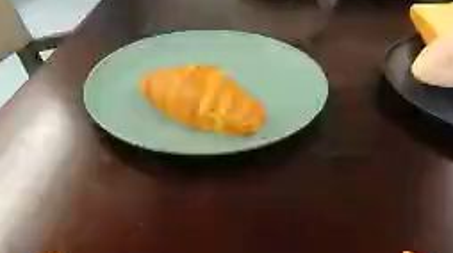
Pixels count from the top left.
the croissant at [197, 95] - width - 60 mm.
true distance the round green plate at [271, 68] to the croissant at [197, 95] - 134 mm.
